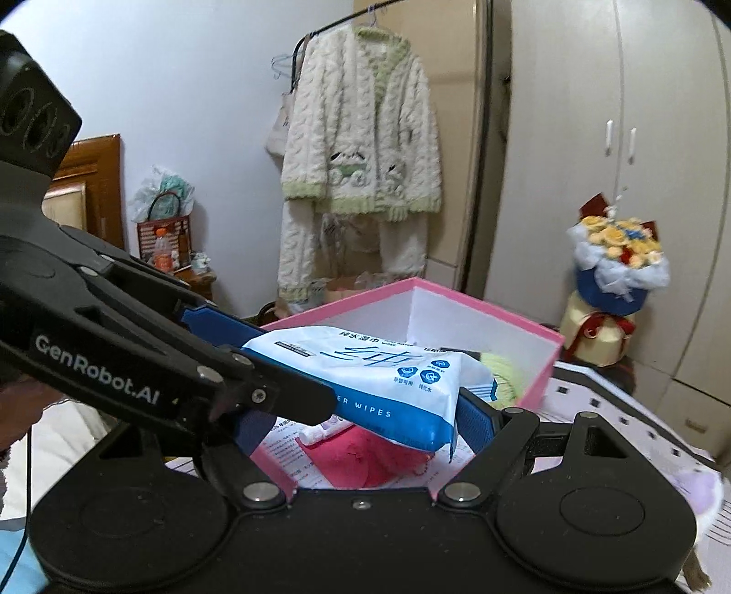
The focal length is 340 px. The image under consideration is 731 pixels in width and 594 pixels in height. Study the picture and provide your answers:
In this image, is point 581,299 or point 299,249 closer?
point 581,299

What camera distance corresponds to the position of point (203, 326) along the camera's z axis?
0.518 ft

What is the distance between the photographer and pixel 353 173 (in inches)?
37.57

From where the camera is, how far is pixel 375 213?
1.071 metres

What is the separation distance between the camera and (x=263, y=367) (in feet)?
0.366

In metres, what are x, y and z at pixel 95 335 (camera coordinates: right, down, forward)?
(-0.057, 0.004, 0.057)

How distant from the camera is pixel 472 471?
0.063 metres

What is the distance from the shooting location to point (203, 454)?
75 millimetres

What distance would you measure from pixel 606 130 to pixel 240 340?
3.328 feet

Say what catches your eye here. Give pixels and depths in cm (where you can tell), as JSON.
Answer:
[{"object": "wet wipes", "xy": [379, 379], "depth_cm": 12.8}, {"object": "cream knitted cardigan", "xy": [361, 128], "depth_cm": 90.9}, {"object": "green yarn", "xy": [502, 370], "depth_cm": 31.1}, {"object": "open pink box", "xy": [543, 366]}, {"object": "red cloth", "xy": [365, 462], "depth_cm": 29.0}]

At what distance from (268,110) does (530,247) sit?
1.225m

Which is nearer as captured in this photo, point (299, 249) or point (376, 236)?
point (299, 249)

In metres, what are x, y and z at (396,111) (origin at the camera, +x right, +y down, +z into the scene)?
(0.115, -0.671, 0.966)

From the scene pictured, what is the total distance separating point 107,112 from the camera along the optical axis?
866mm

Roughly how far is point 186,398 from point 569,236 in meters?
0.782

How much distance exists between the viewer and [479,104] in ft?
3.215

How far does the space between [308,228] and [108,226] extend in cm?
84.1

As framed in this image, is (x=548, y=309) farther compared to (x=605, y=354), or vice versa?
(x=548, y=309)
